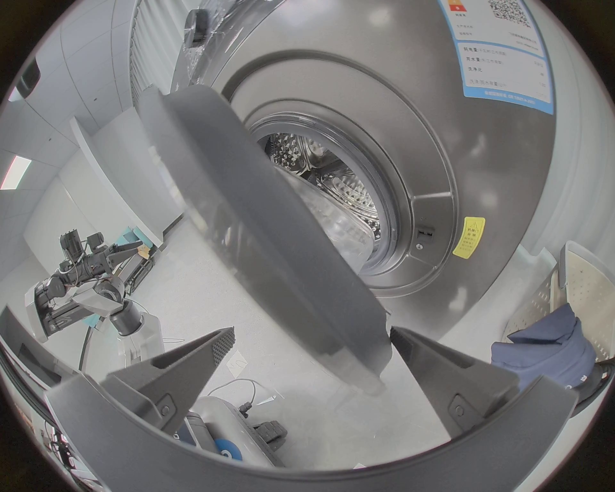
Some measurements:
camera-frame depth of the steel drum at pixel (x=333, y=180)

56.2 cm.

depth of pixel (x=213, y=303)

92.5 cm.

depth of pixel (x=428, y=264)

18.1 cm.

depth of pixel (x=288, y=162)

56.3 cm.

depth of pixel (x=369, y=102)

10.0 cm.

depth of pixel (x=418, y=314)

27.0 cm.

